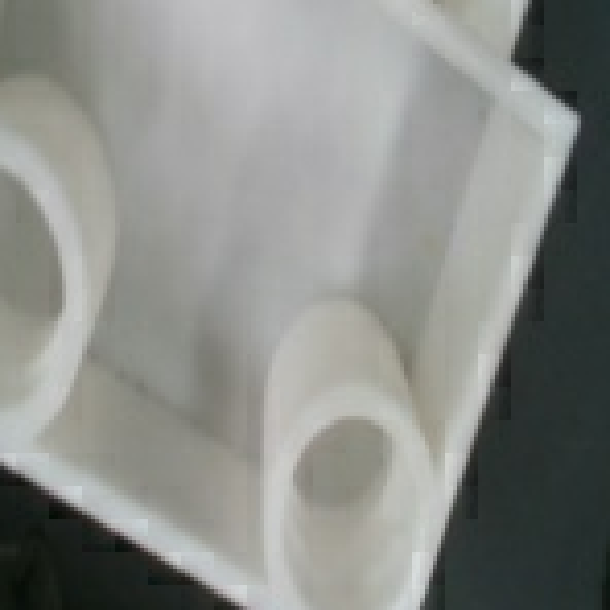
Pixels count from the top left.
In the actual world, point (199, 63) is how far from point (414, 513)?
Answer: 6.5 centimeters
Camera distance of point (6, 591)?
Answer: 7.5 centimeters
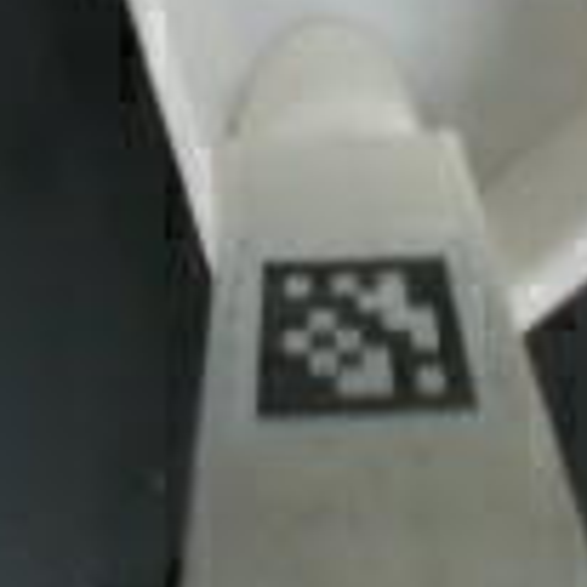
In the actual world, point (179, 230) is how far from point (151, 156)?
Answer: 0.9 centimeters
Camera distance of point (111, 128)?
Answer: 15.3 centimeters
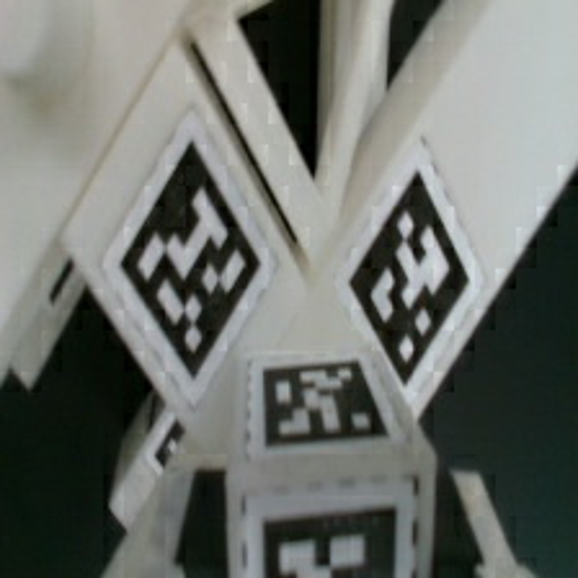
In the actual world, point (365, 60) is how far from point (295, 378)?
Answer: 4.7 centimeters
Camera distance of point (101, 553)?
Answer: 20.1 centimeters
